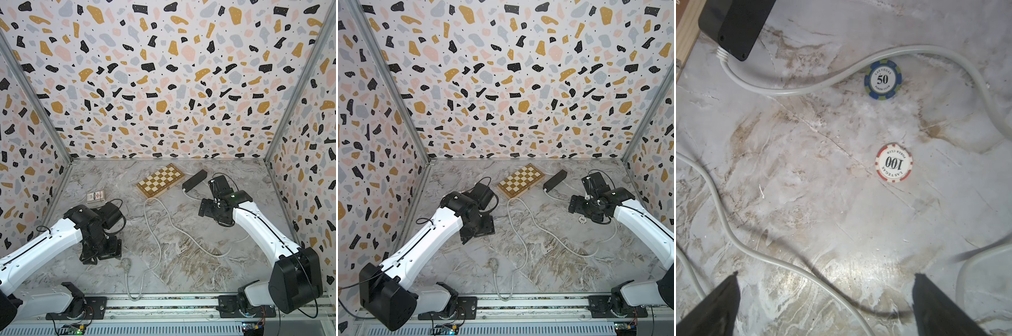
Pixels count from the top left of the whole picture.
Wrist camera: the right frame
- Up/down to aim the jaws at the blue poker chip at (882,80) (camera frame): up
- the blue poker chip at (882,80) L/R of the fingertips: right
- planar fingertip move to the white poker chip at (893,162): right by 73mm, then up by 1mm
